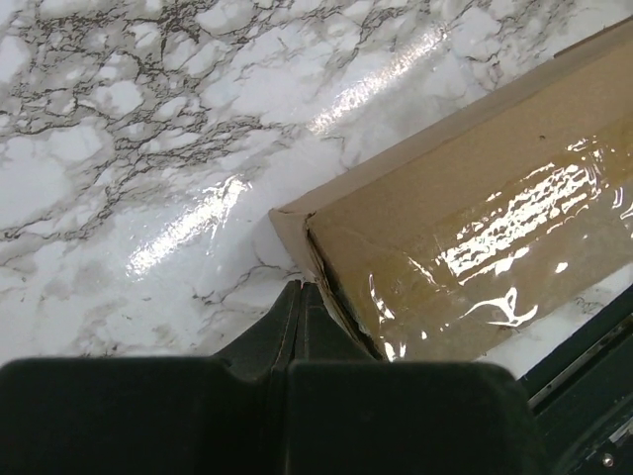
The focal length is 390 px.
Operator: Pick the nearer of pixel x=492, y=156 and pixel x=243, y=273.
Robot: It looks like pixel x=492, y=156 is nearer.
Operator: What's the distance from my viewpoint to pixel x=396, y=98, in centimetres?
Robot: 29.3 centimeters from the camera.
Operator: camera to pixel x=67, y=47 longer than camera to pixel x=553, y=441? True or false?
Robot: false
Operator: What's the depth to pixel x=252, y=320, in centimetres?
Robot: Close to 28.7 centimeters.
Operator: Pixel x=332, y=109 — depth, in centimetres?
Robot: Somewhere near 28.6 centimeters.
